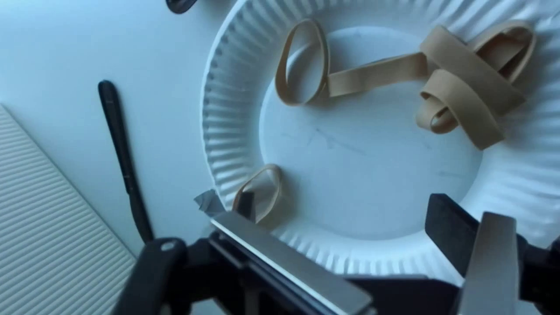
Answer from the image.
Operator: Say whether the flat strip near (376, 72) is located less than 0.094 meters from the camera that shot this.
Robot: No.
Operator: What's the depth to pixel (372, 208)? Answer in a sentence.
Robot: It's 0.219 meters away.
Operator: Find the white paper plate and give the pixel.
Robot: (341, 183)
